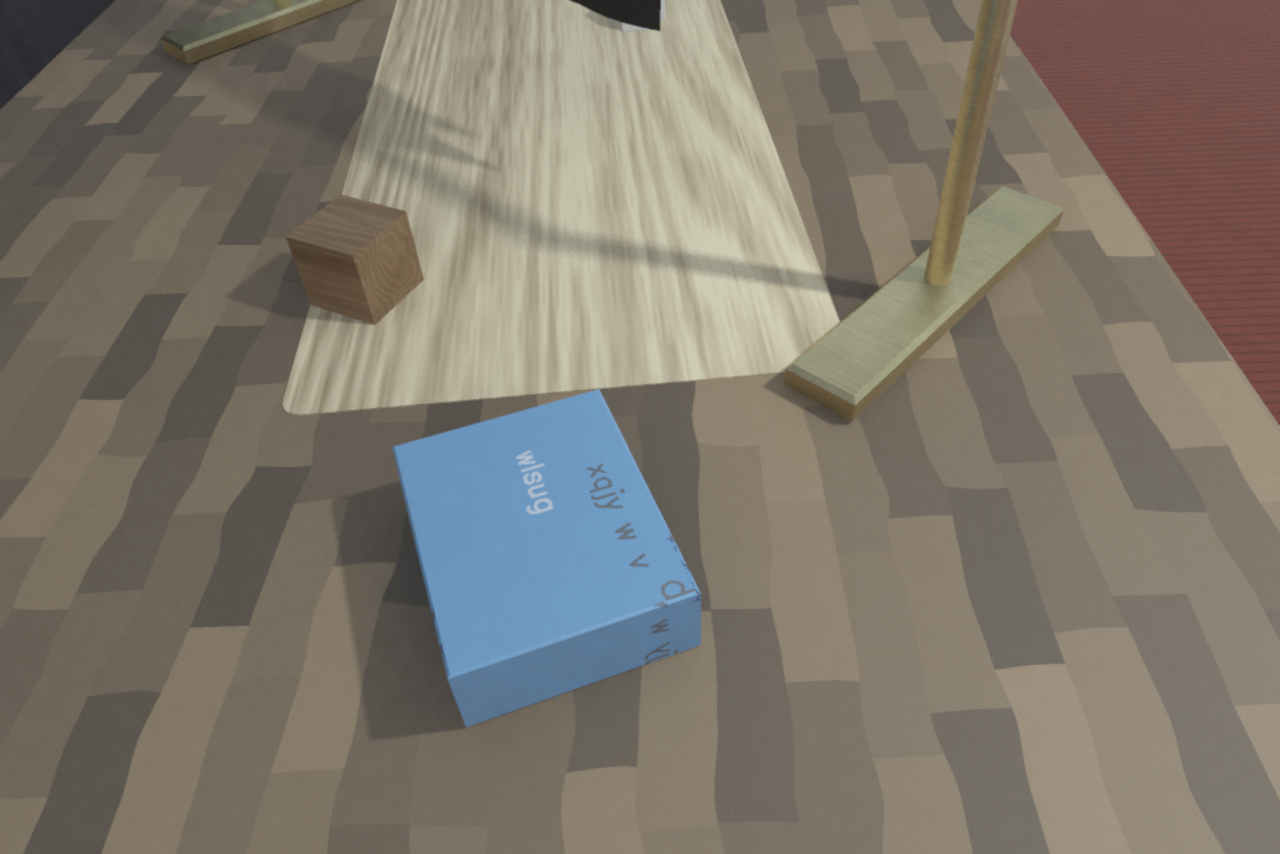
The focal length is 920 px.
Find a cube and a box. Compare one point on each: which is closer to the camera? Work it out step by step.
Cube: pixel (356, 258), depth ≈ 35.7 cm
Box: pixel (543, 555), depth ≈ 25.8 cm
Depths: 25.8 < 35.7
Answer: box
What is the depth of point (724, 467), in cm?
31.5
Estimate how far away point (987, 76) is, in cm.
30.1
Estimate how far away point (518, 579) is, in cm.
25.3
